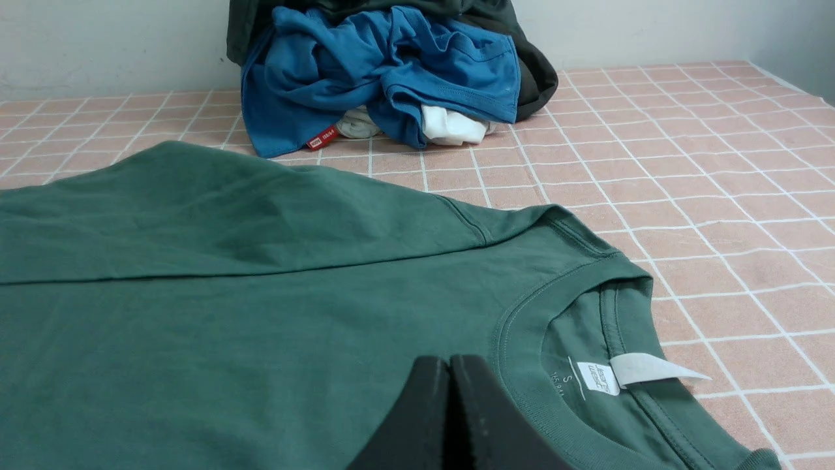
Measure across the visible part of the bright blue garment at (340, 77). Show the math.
Actual span ~ 26.7 cm
Endpoints: (242, 84), (518, 66)
Span in the image = sqrt((518 - 242)**2 + (84 - 66)**2) = 277 px
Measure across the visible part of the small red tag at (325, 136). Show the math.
Actual span ~ 3.1 cm
Endpoints: (310, 148), (336, 129)
Span in the image = sqrt((336 - 310)**2 + (148 - 129)**2) = 32 px
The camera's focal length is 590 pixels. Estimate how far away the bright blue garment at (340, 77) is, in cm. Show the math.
Depth = focal length * actual span / span in the image = 590 * 26.7 / 277 = 56.9 cm
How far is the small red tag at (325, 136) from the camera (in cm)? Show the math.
Depth = focal length * actual span / span in the image = 590 * 3.1 / 32 = 57.2 cm
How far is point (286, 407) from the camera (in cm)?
31.4
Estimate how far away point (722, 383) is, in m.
0.322
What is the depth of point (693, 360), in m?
0.337
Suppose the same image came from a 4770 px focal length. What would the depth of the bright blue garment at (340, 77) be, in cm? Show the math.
Depth = focal length * actual span / span in the image = 4770 * 26.7 / 277 = 459.8 cm
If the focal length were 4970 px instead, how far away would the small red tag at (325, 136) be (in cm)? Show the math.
Depth = focal length * actual span / span in the image = 4970 * 3.1 / 32 = 481.5 cm
